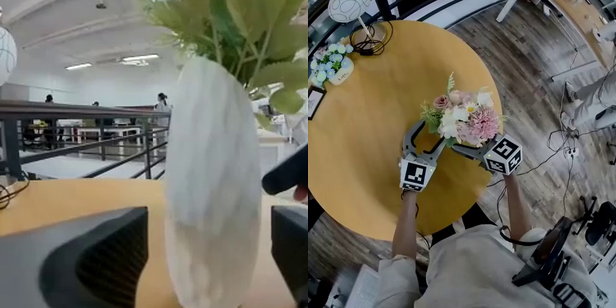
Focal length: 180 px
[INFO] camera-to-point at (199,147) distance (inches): 3.6
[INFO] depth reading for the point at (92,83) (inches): 217.6
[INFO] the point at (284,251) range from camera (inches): 2.7
